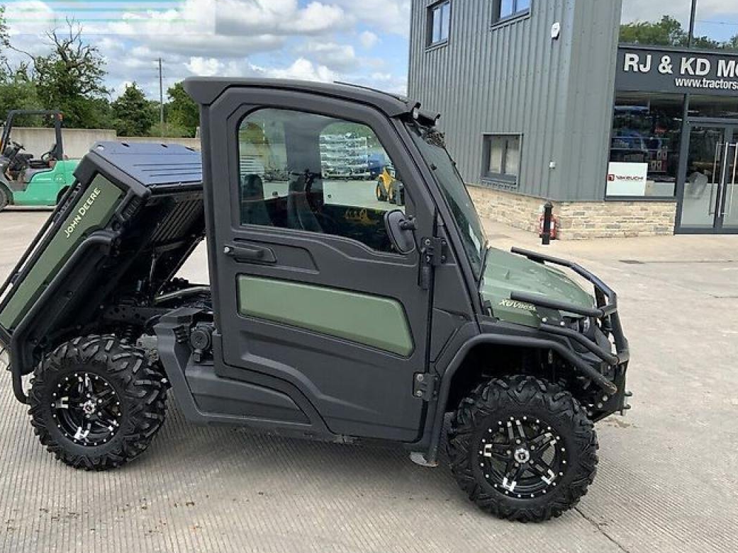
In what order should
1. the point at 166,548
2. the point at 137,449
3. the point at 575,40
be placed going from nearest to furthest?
the point at 166,548
the point at 137,449
the point at 575,40

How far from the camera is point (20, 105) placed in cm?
3570

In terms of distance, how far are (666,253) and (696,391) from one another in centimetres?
710

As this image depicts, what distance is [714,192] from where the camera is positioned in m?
13.8

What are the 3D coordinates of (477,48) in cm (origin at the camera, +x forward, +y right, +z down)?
(1624, 261, -548)

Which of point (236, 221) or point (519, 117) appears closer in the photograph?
point (236, 221)

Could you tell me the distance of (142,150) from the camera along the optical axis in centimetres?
395

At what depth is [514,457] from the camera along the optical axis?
3253 mm

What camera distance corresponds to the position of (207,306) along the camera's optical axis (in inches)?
155

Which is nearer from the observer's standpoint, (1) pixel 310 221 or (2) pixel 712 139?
(1) pixel 310 221

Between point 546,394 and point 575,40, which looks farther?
point 575,40

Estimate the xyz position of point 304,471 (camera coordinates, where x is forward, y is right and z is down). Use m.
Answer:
(3.72, -0.35, 1.07)

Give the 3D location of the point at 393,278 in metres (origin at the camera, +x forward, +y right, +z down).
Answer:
(3.09, 0.11, 0.01)

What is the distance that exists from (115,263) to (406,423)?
1863 millimetres

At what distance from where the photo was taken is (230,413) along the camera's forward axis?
137 inches

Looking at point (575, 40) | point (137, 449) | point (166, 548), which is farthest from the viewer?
point (575, 40)

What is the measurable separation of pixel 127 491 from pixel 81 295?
1.10 m

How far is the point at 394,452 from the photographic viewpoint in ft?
13.1

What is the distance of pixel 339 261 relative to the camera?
313 centimetres

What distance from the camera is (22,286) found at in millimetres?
3721

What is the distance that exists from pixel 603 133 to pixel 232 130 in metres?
11.1

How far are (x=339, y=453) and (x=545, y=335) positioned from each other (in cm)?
148

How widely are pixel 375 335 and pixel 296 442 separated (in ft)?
4.03
